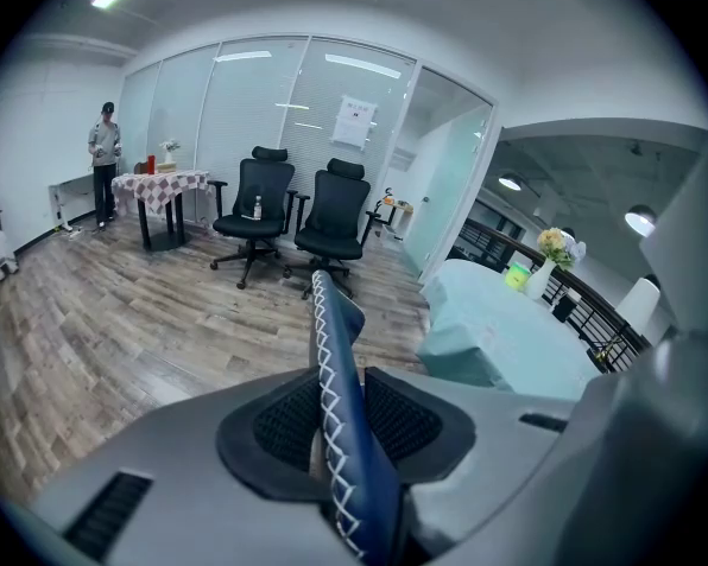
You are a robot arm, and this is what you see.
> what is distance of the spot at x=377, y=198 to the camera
I'd say 175.2 centimeters.
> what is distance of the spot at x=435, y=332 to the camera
I'd say 34.3 centimeters.
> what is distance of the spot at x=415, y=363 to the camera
I'd say 111.4 centimeters.
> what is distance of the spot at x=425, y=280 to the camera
I'd say 222.0 centimeters.
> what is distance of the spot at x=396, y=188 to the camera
I'd say 406.6 centimeters.
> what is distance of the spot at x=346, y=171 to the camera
I'd say 146.6 centimeters.
